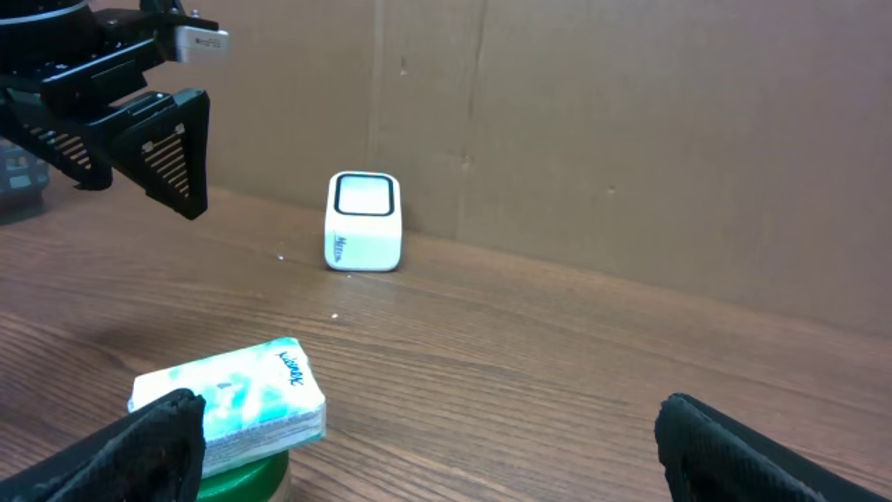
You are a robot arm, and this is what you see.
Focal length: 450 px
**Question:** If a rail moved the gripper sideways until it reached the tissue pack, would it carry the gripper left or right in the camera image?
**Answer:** Left.

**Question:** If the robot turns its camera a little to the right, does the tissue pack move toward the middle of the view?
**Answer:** No.

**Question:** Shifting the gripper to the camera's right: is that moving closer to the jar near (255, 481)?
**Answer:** No.

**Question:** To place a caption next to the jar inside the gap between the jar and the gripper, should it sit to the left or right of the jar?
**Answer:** Right.

